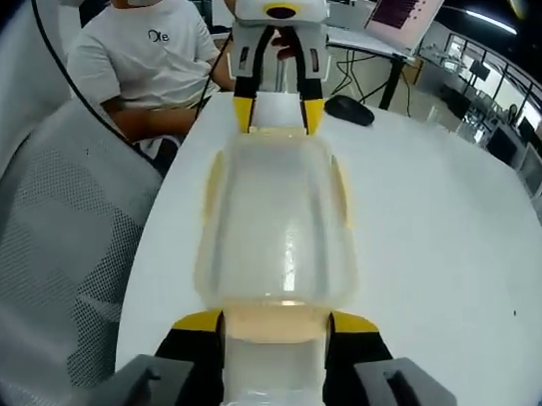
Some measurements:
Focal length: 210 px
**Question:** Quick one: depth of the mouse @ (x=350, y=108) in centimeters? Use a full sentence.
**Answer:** The mouse @ (x=350, y=108) appears at a camera distance of 35.1 cm.

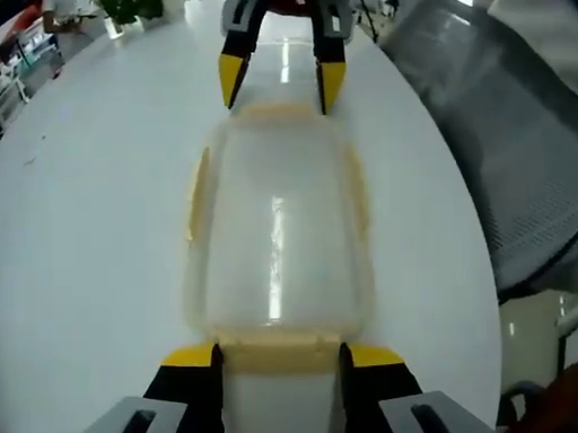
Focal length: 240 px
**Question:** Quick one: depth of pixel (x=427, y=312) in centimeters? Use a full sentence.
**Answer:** Pixel (x=427, y=312) appears at a camera distance of 12.8 cm.

